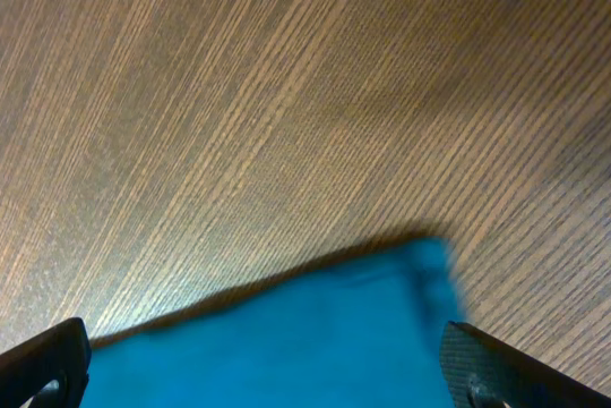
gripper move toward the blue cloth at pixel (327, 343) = Right by 1.0 inches; down by 2.5 inches; forward by 2.4 inches.
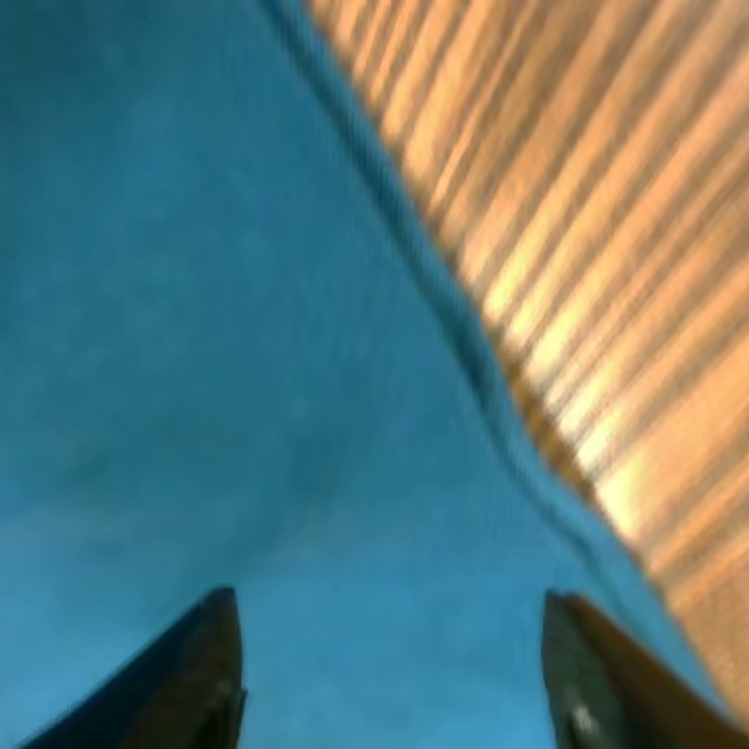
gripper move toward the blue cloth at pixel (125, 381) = Left by 2.6 inches; up by 0.2 inches; forward by 2.7 inches.
